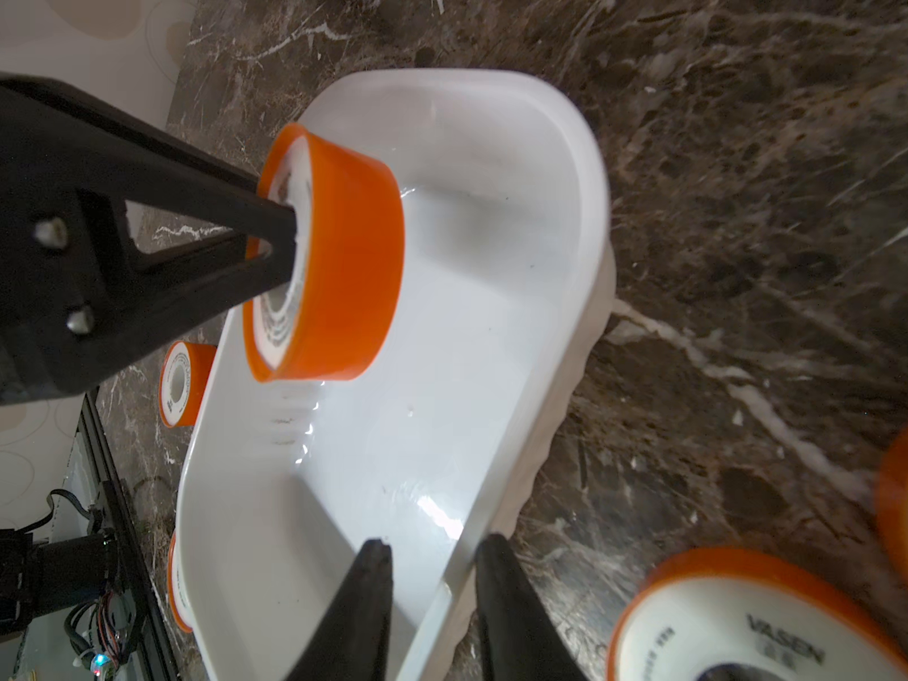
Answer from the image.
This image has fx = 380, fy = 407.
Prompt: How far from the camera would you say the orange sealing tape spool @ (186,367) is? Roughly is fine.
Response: About 13 inches.

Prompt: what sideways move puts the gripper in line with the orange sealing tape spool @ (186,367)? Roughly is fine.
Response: 8 inches left.

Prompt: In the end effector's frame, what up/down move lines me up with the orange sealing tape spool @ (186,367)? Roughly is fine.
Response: 3 inches down.

